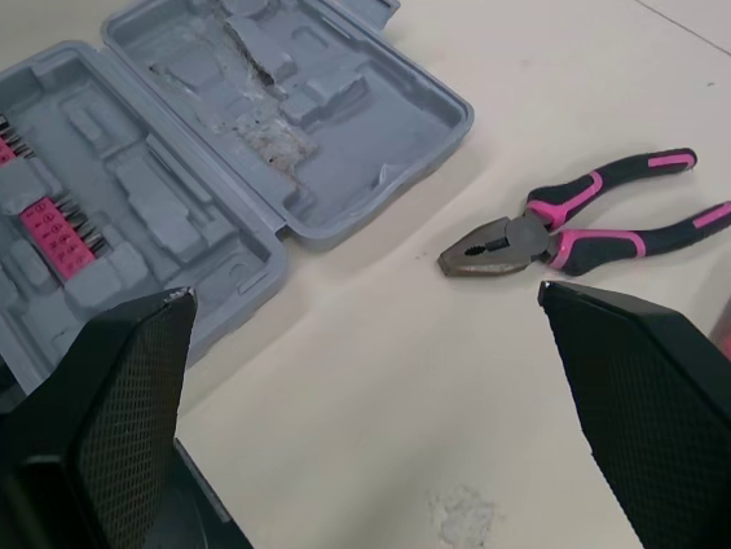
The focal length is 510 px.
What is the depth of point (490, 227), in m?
0.24
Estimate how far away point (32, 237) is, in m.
0.24
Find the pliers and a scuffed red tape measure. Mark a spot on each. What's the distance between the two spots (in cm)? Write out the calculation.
Pliers: at (500, 247), depth ≈ 23.8 cm
Scuffed red tape measure: at (60, 241), depth ≈ 23.4 cm
Offset in the image plane ≈ 20.6 cm
Depth offset = 23.8 - 23.4 = 0.4 cm
Total distance = √(offset in the image plane² + depth offset²) = √(20.6² + 0.4²) = 20.6 cm
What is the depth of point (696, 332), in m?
0.07
